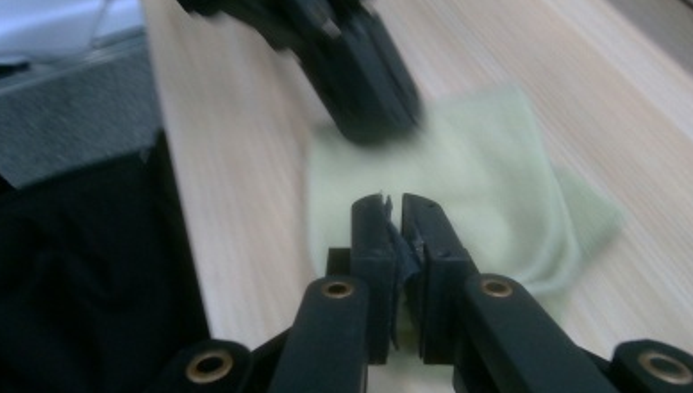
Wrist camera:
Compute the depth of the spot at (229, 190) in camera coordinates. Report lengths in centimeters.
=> 15.0 cm
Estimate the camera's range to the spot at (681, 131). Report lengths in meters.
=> 0.151 m
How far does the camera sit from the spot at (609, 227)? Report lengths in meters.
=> 0.133 m
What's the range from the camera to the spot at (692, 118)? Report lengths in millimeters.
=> 153 mm
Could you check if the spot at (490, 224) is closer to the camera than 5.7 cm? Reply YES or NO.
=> NO
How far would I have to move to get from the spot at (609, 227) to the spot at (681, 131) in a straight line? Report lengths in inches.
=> 2.3 in
